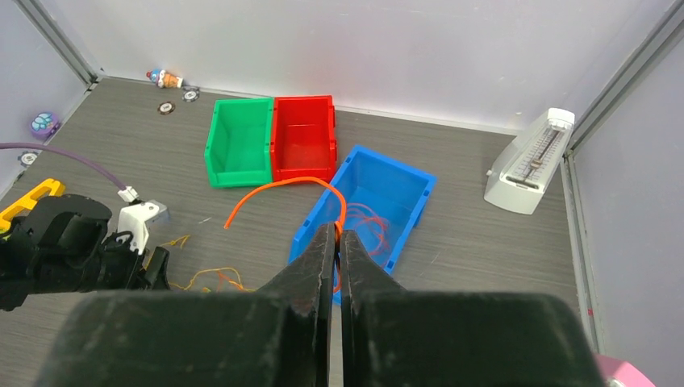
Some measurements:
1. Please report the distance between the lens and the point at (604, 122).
~670 millimeters
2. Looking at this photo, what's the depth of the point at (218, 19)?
~695 millimeters
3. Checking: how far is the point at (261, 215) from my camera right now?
~667 millimeters
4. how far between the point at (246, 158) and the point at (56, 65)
~545 millimeters
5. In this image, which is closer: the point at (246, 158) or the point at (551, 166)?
The point at (551, 166)
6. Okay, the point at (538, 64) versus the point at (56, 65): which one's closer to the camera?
The point at (538, 64)
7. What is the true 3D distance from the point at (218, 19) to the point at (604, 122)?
~788 millimeters
